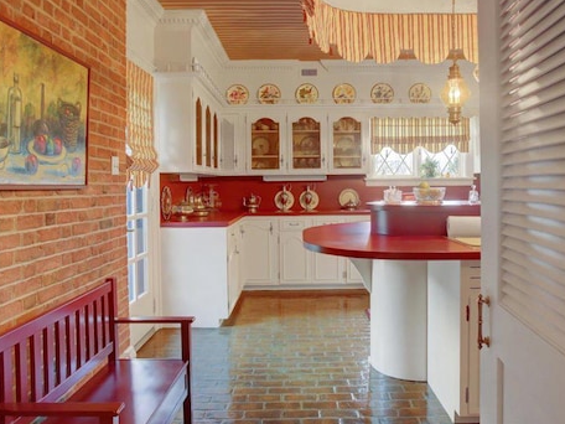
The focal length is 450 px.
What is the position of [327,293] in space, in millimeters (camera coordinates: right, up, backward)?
(540, -954, -5323)

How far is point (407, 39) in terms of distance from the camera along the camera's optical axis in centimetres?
362

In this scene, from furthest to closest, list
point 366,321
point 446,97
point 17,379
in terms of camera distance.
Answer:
point 366,321
point 446,97
point 17,379

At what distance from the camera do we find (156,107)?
13.0 feet

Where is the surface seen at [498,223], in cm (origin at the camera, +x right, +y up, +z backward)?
(51, -3, -103)

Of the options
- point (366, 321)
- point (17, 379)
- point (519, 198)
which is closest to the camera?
point (519, 198)

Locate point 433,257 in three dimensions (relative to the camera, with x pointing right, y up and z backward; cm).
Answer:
(75, -22, -222)

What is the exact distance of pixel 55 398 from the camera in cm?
189

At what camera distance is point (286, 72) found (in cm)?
563

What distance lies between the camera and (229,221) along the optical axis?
420cm

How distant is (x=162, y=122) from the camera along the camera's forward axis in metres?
3.95

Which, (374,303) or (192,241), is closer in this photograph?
(374,303)

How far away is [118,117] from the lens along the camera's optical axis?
2.85 meters

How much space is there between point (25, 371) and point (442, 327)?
6.59 feet

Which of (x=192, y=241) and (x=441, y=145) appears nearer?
(x=192, y=241)

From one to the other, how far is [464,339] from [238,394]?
1.38 metres

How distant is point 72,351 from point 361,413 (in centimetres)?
154

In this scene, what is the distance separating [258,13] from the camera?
3.93m

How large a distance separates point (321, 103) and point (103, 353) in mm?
4147

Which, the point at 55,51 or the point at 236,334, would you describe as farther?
the point at 236,334

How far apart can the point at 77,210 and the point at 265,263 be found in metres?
3.22

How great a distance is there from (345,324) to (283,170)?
7.48 ft

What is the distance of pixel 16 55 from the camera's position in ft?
5.69
